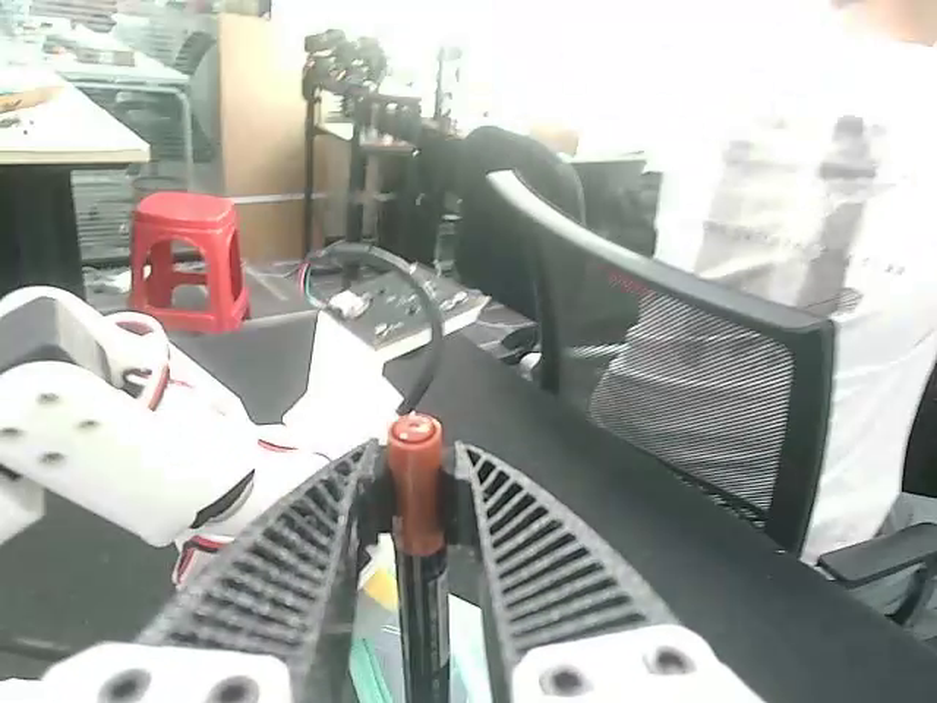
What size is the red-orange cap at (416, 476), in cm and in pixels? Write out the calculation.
Real size ~ 3.0 cm
Edges: (416, 413), (416, 555)
Size in the image = 555 - 413 = 142 px
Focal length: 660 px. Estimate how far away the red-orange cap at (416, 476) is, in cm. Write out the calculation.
Depth = focal length * real size / size in the image = 660 * 3.0 / 142 = 13.9 cm
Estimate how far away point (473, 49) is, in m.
2.518
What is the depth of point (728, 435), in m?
0.645
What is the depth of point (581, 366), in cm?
79.4
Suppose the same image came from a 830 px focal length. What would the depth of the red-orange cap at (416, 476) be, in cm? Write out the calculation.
Depth = focal length * real size / size in the image = 830 * 3.0 / 142 = 17.5 cm
